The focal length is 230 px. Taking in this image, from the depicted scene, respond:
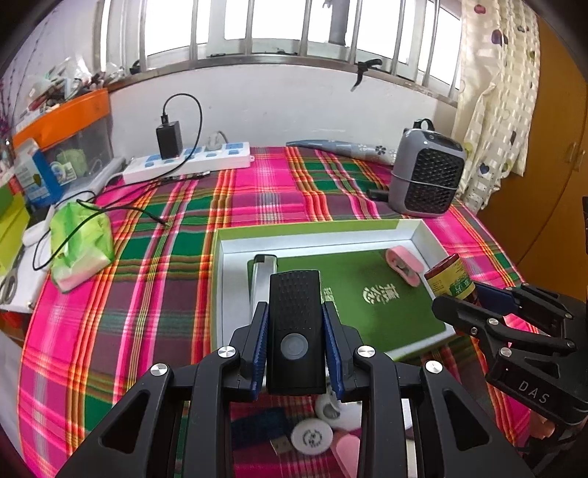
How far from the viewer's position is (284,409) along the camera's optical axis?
0.134 m

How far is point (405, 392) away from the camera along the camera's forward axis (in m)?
0.062

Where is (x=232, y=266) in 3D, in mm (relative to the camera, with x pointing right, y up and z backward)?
(-61, -16, -220)

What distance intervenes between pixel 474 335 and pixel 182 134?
2.176 ft

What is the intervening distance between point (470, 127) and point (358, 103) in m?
0.339

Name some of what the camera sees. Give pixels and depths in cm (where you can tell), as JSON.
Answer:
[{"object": "silver bar", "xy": [263, 272], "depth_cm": 20.5}, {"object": "white power strip", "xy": [190, 164], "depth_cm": 34.7}, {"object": "green packet", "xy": [79, 243]}, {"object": "pink clip", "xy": [402, 266], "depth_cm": 22.2}, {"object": "open box", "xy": [235, 243], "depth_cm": 22.3}]

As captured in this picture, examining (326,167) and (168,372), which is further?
(326,167)

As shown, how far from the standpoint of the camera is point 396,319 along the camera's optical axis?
0.190 metres

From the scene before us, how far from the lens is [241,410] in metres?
0.130

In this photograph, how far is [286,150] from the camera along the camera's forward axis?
0.445 metres

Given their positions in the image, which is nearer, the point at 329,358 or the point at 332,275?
the point at 329,358

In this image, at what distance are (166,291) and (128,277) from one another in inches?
2.27

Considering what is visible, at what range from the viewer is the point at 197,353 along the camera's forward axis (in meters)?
0.157

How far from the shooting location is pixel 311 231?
23.1 cm

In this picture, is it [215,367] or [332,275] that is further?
[332,275]

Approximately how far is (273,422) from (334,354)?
0.085 metres

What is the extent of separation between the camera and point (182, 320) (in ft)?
0.576

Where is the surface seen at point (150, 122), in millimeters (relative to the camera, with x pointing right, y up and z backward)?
(-376, 335, -439)
